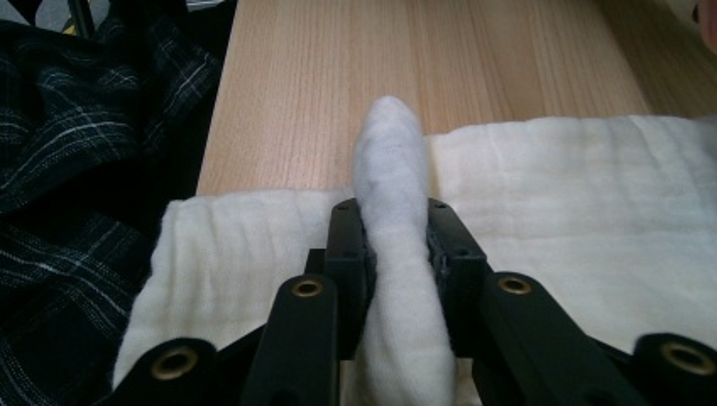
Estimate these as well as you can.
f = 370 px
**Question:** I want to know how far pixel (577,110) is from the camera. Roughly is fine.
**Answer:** Pixel (577,110) sits about 5 inches away.

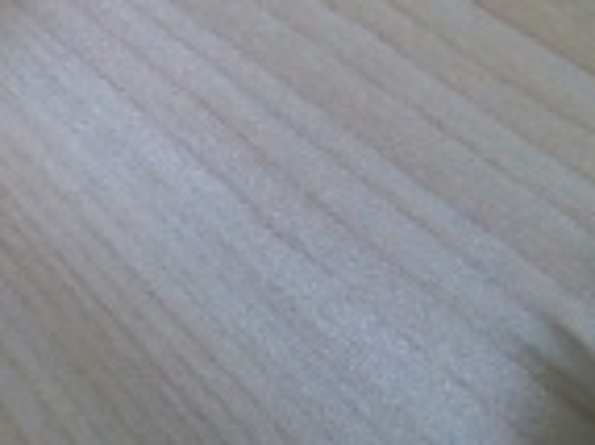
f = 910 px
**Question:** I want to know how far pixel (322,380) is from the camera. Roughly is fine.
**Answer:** Pixel (322,380) sits about 4 inches away.

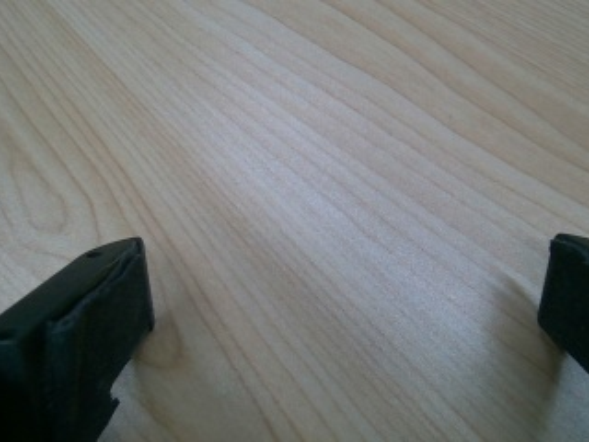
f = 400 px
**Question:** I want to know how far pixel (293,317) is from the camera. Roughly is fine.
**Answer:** Pixel (293,317) sits about 4 inches away.

